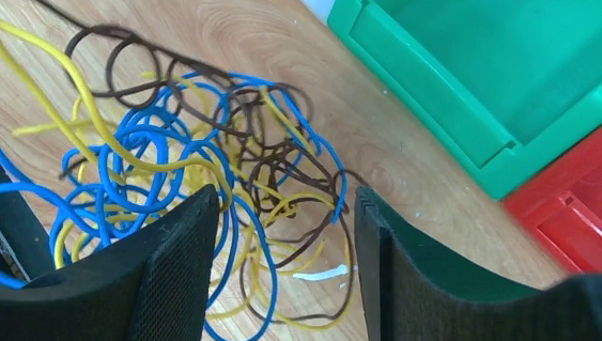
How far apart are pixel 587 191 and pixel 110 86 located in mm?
277

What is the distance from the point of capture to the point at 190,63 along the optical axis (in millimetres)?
283

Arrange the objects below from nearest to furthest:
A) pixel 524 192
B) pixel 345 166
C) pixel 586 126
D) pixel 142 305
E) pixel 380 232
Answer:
pixel 142 305
pixel 380 232
pixel 586 126
pixel 524 192
pixel 345 166

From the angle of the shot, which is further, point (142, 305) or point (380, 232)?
point (380, 232)

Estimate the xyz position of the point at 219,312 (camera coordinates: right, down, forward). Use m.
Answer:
(-0.042, 0.074, 0.247)

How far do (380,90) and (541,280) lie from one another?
12.3 centimetres

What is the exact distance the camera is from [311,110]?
10.19 inches

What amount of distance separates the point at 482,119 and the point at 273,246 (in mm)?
126

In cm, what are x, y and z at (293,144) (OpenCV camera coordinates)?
(-0.4, -1.5, 25.6)

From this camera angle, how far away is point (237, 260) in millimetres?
253

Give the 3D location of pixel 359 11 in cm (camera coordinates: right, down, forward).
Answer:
(2.8, -7.5, 21.3)

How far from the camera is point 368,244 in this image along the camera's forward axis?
0.12 meters

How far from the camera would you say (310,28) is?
0.877 ft

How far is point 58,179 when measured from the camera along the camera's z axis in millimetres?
292

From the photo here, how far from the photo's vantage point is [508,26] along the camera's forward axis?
237 millimetres

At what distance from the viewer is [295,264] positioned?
0.811ft

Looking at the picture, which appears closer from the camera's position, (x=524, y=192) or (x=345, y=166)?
(x=524, y=192)

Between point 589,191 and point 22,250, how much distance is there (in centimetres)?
33.6

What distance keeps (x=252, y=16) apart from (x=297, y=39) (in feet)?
0.11

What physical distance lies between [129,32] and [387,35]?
179mm

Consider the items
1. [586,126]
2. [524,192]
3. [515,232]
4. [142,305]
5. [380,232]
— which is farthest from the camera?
[515,232]

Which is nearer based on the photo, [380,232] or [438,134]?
[380,232]

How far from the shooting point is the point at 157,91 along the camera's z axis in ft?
0.91
